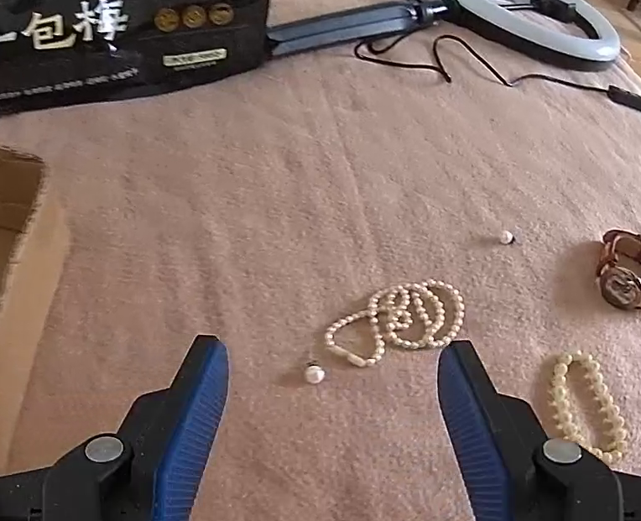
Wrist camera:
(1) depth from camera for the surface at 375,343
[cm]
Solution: about 26.8 cm
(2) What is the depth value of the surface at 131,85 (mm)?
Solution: about 348 mm
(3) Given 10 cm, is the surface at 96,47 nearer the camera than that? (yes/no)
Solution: no
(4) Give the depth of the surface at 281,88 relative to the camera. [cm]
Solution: about 38.0 cm
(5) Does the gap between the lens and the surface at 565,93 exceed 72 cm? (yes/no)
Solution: no
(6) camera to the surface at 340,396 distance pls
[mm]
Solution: about 247 mm
